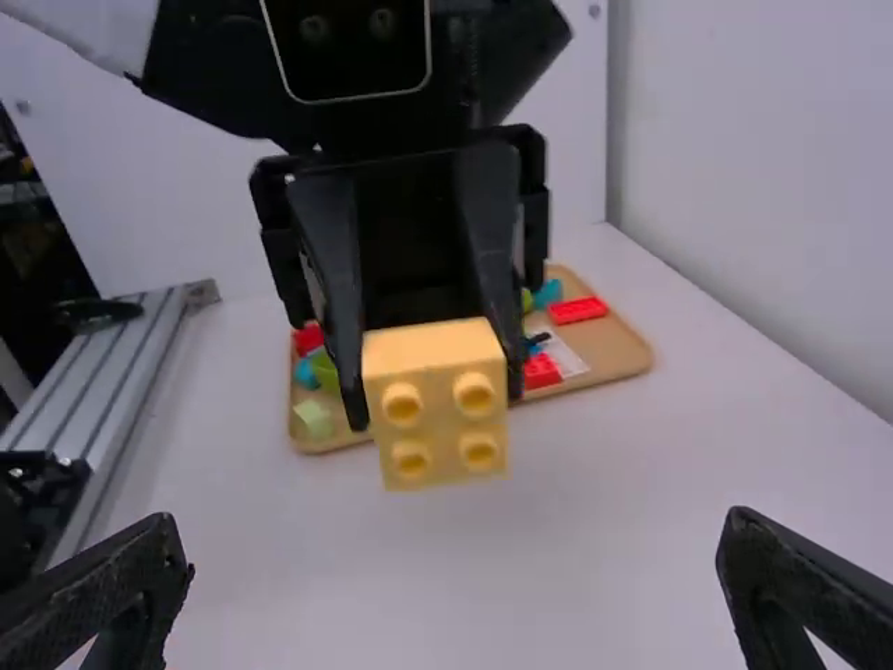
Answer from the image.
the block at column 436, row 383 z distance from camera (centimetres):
12
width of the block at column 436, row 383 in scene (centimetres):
3
